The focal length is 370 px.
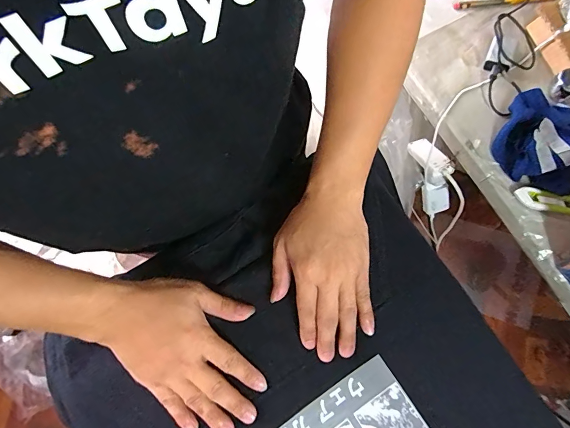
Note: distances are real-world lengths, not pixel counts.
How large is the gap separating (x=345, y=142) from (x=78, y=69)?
216 millimetres

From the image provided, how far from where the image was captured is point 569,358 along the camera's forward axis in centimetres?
119.1

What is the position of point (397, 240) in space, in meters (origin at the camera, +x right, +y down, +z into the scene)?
(0.126, 0.029, 0.403)

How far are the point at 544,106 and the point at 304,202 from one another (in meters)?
0.428

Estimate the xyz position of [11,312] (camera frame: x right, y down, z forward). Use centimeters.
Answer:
(-21.6, 7.8, 31.6)

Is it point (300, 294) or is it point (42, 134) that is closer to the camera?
point (42, 134)

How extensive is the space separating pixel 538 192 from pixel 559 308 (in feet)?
3.088

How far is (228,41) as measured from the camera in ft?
0.715

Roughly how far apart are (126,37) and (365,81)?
0.196 m

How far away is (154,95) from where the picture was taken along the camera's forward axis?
233 millimetres

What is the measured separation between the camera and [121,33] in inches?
7.37

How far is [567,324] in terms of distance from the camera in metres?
1.176

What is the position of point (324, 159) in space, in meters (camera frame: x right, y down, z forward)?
(0.039, -0.053, 0.360)

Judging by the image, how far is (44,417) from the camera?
1.316 m

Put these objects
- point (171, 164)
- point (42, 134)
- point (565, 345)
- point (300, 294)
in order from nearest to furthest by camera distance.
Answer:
point (42, 134) < point (171, 164) < point (300, 294) < point (565, 345)

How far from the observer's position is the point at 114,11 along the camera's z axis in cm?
17.6

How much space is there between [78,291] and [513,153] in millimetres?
590

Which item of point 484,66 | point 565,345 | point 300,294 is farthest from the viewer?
point 565,345

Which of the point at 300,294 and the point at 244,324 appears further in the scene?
the point at 244,324

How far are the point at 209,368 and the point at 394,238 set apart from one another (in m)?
0.231

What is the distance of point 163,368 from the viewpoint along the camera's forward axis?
35.5 cm

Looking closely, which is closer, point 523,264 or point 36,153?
point 36,153

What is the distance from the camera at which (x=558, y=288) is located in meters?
0.517
